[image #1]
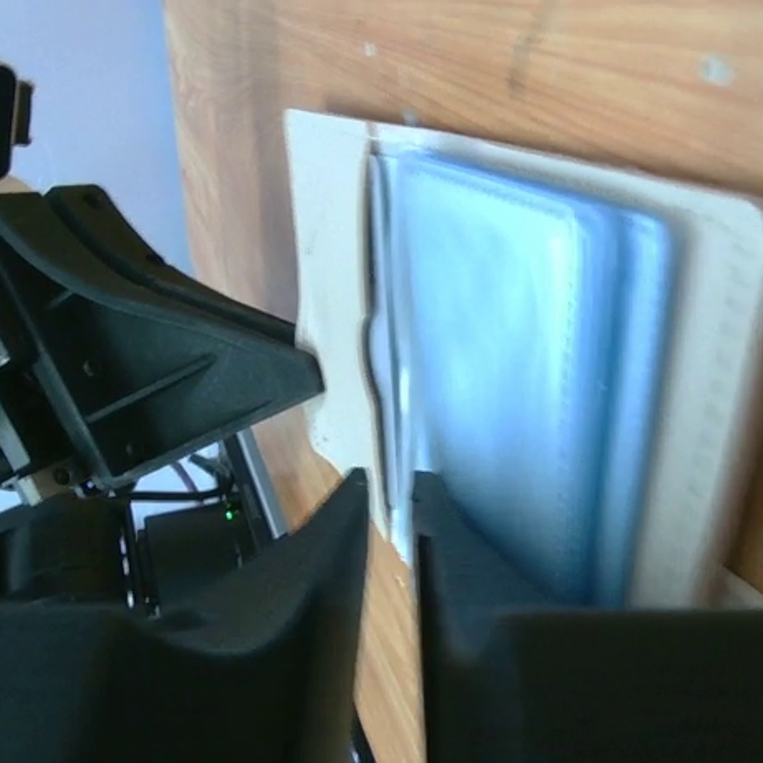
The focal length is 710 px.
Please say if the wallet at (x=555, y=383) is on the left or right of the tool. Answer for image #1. Measured against the claw, the wallet at (x=555, y=383) lies right.
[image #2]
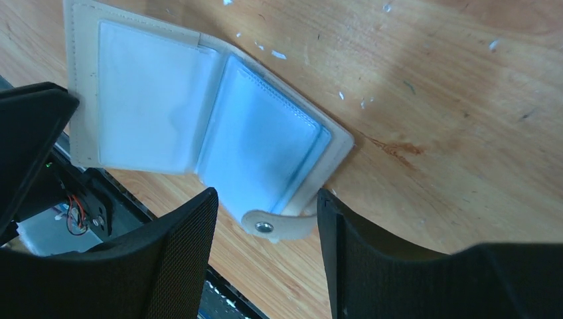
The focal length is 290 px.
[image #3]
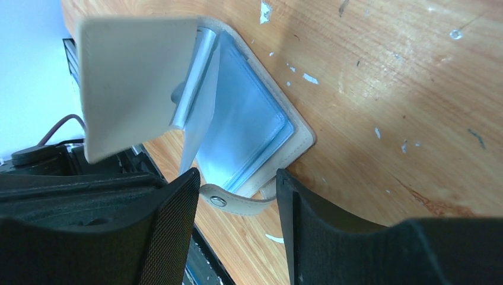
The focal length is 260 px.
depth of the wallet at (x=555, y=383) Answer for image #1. The distance between the lens and the wallet at (x=555, y=383) is 0.099 metres.
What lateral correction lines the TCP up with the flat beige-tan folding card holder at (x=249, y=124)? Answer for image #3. With respect to the gripper tips, the lateral displacement of the flat beige-tan folding card holder at (x=249, y=124) is 0.006 metres right.
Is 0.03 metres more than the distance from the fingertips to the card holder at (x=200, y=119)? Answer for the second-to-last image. No
